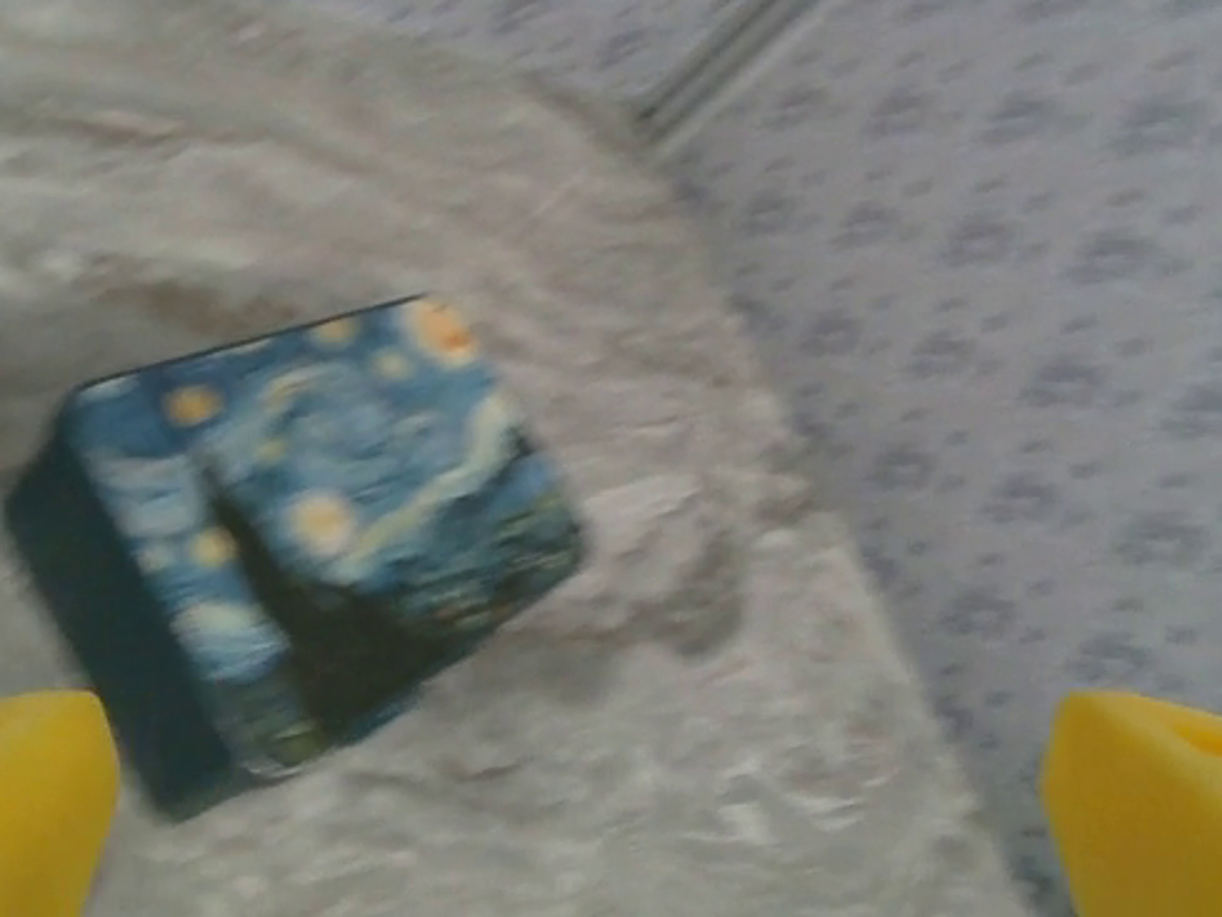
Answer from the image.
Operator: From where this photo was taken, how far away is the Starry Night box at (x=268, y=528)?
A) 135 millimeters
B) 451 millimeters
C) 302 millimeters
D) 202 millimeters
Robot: C)
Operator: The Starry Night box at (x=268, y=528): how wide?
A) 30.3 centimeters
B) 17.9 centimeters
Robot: B)
